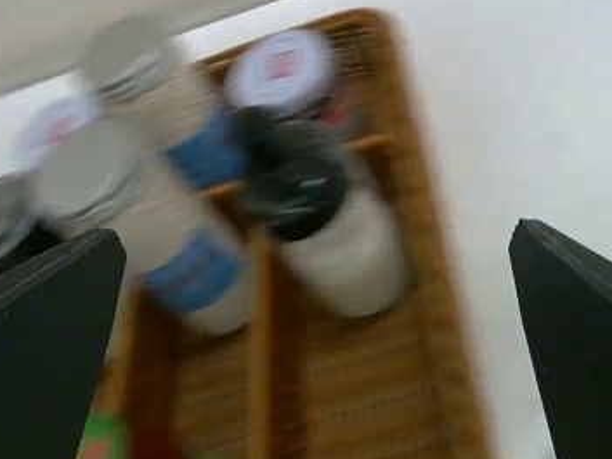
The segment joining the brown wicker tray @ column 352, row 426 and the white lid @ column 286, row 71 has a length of 0.201 m.
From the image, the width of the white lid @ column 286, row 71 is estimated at 0.068 m.
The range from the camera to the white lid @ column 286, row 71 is 0.403 m.
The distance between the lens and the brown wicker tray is 0.357 m.
